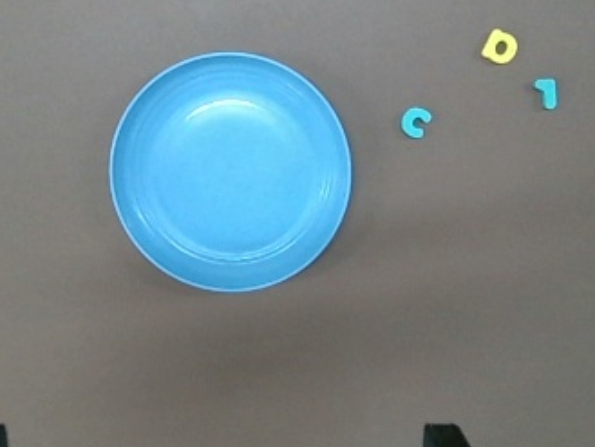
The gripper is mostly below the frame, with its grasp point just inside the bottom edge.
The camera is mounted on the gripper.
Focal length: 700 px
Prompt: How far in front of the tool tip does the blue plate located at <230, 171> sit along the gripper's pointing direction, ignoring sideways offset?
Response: Around 0.43 meters forward.

